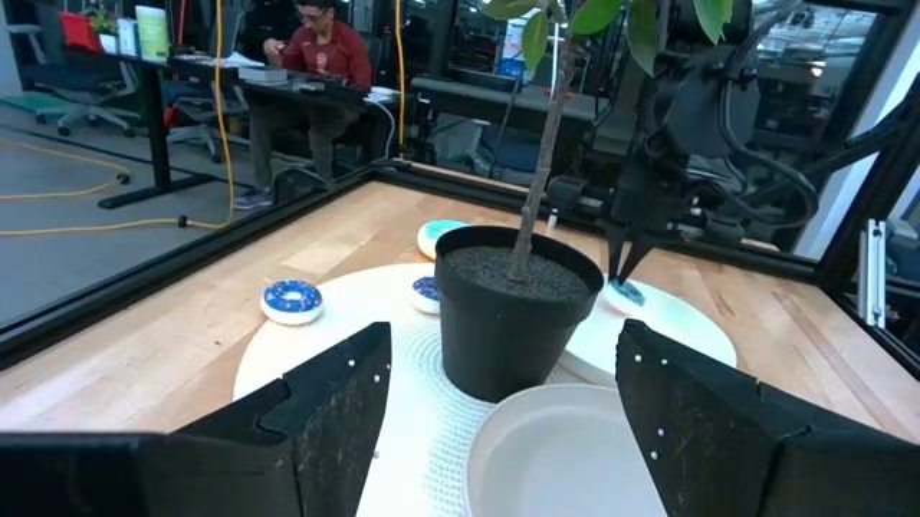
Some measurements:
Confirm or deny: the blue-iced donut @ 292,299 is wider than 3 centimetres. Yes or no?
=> Yes.
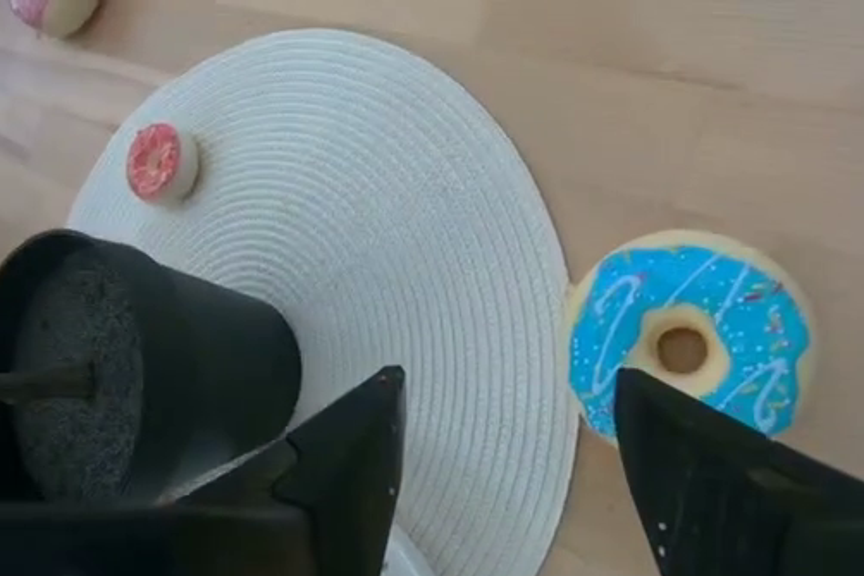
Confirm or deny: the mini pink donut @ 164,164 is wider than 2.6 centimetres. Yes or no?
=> Yes.
